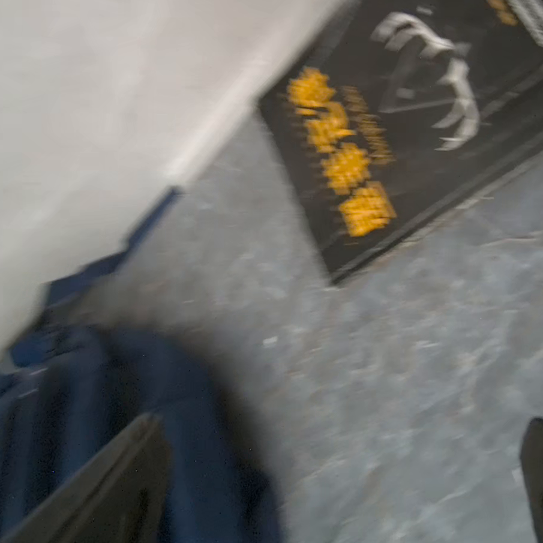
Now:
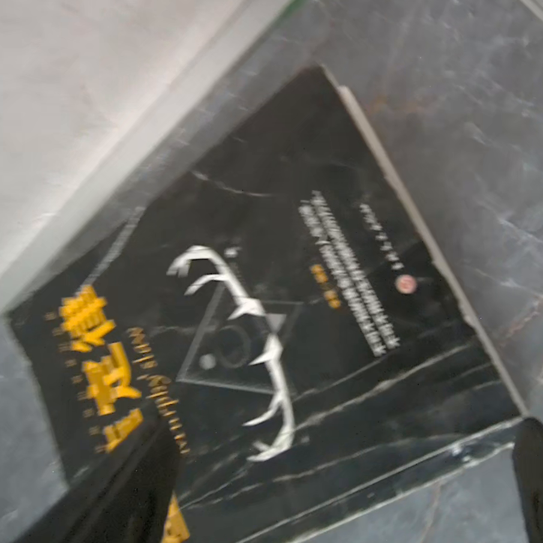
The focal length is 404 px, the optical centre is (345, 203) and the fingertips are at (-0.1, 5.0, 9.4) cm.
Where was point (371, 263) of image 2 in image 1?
out of view
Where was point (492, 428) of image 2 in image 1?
out of view
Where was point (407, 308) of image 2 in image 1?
out of view
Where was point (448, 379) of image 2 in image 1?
out of view
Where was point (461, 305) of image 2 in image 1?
out of view
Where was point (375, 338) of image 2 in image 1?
out of view
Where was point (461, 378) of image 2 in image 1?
out of view
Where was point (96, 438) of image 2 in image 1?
[316, 169]
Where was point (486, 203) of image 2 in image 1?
out of view
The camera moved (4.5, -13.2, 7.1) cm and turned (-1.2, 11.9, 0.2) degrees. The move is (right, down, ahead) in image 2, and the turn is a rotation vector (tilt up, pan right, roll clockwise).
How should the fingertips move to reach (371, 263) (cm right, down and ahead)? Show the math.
In image 1: out of view, so can't triangulate
Estimated depth: about 15.0 cm
Right of the camera = (x - centre x) * depth / focal length = (371 - 345) * 15.0 / 404 = 1.0 cm
Down from the camera = (y - centre y) * depth / focal length = (263 - 203) * 15.0 / 404 = 2.2 cm
Offset = (right, down, depth) - fingertips = (1.0, 2.2, 15.0) - (-0.1, 5.0, 9.4) = (1.1, -2.8, 5.6) cm
Between the fingers? no
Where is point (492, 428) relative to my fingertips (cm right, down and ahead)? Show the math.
In image 1: out of view, so can't triangulate
Estimated depth: about 13.6 cm
Right of the camera: about 5.0 cm
Down from the camera: about 7.1 cm
Offset = (right, down, depth) - fingertips = (5.0, 7.1, 13.6) - (-0.1, 5.0, 9.4) = (5.1, 2.1, 4.2) cm
Between the fingers? no
